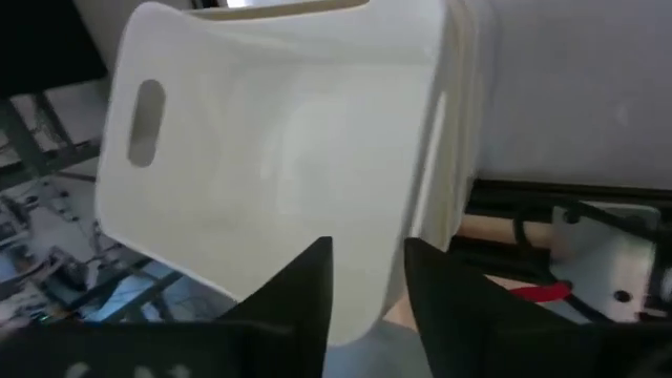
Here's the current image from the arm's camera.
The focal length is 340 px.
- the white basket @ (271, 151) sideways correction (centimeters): left 6.9
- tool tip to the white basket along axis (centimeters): 19.1
